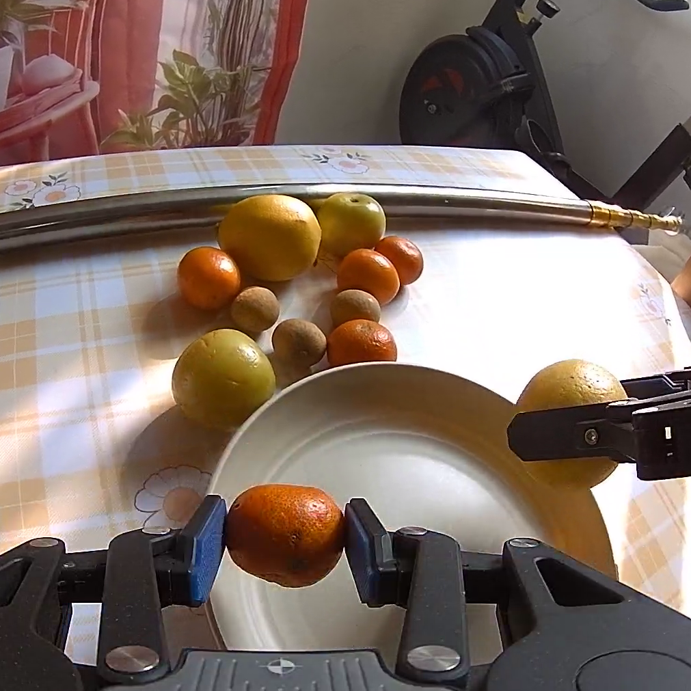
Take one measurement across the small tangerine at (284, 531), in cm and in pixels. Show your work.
Real span: about 2.9 cm
Opposite edges: (282, 586), (287, 484)
Span in pixels = sqrt((287 - 282)^2 + (586 - 484)^2) = 102 px
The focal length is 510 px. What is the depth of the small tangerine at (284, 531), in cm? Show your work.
Depth = focal length * real span / span in pixels = 510 * 2.9 / 102 = 14.5 cm
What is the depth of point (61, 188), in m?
0.36
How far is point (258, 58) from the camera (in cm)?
82.5
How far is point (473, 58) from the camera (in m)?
1.03
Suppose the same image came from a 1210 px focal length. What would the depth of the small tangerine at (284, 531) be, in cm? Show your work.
Depth = focal length * real span / span in pixels = 1210 * 2.9 / 102 = 34.4 cm
